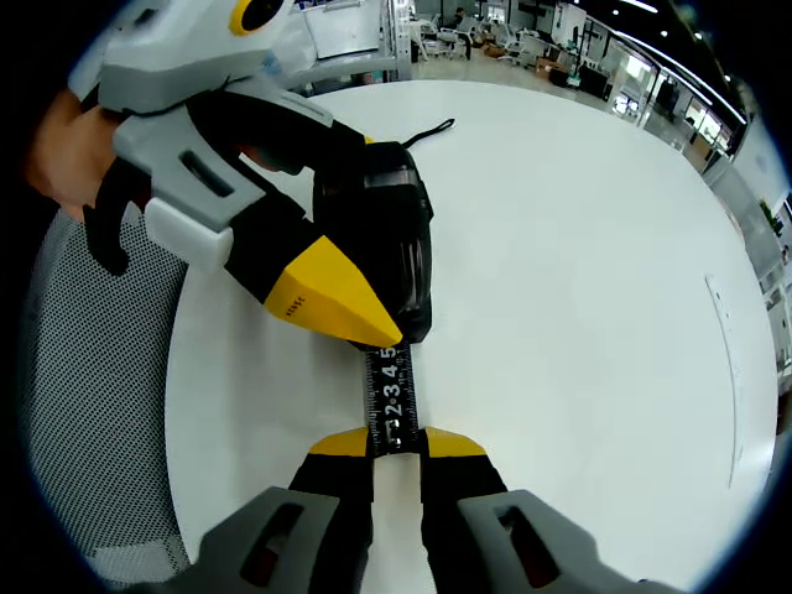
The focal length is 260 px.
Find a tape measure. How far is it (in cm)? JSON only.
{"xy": [391, 408], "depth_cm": 11.4}
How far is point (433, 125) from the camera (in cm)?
24.5
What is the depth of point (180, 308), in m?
0.165
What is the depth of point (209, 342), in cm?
15.1
